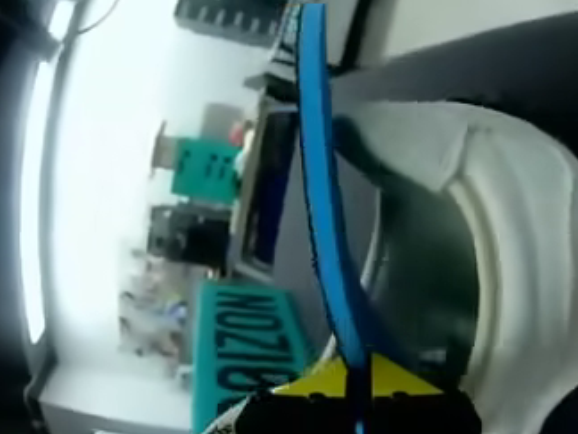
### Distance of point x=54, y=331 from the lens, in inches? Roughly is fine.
126 inches

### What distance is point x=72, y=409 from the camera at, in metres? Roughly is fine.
2.73 metres

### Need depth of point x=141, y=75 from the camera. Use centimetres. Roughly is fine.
273 centimetres

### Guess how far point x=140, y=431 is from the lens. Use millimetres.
2851 millimetres

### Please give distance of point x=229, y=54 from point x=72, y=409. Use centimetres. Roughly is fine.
338 centimetres

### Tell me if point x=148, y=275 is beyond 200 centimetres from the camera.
Yes

